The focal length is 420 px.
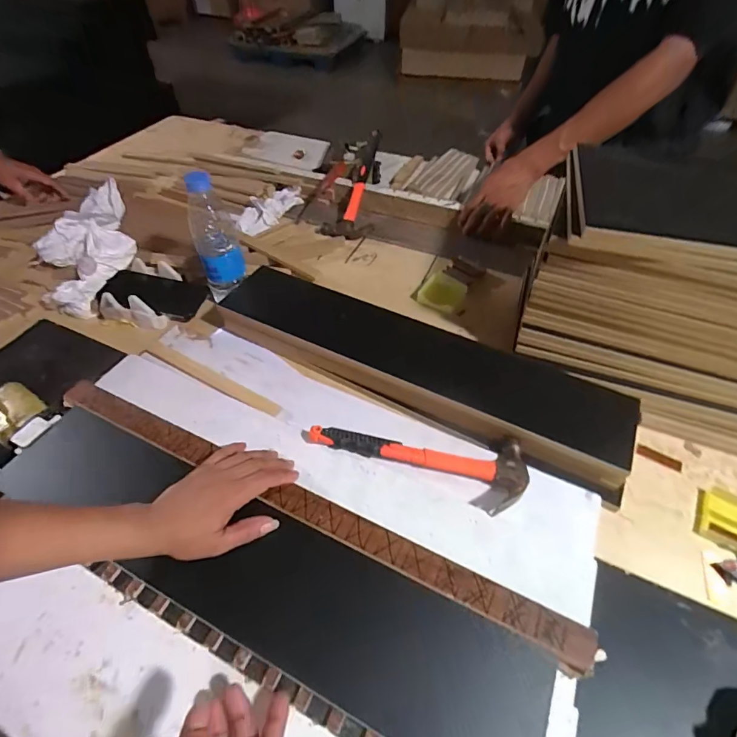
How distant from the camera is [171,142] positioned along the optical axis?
104.4 centimetres

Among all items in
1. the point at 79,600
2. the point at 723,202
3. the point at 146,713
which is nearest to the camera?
the point at 146,713

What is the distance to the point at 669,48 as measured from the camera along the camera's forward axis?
2.140 feet

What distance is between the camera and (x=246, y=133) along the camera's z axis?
1.090 m

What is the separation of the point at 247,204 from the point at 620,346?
2.332 feet

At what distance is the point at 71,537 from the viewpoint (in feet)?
1.103

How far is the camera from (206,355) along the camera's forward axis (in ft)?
2.030

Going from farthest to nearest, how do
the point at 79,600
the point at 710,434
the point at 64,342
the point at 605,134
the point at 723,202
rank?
the point at 605,134 → the point at 64,342 → the point at 710,434 → the point at 723,202 → the point at 79,600

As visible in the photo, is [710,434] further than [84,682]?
Yes

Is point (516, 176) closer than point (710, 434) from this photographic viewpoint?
No

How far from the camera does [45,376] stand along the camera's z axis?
0.584 m

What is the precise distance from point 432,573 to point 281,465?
190 mm

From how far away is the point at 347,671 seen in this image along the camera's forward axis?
38.7 centimetres

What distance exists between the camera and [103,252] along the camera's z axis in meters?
0.710

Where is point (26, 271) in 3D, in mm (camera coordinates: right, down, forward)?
(-604, -171, 746)

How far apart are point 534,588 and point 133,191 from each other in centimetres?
106.9

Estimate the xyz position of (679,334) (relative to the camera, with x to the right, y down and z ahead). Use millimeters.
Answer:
(388, -43, 527)

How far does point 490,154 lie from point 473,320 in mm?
497

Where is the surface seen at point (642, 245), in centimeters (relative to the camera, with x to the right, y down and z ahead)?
(30.6, -13.8, 47.2)

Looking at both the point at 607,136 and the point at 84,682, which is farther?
the point at 607,136

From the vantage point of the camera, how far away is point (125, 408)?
51.4 centimetres

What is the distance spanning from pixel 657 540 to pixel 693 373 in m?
0.222

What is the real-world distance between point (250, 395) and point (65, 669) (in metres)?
0.318
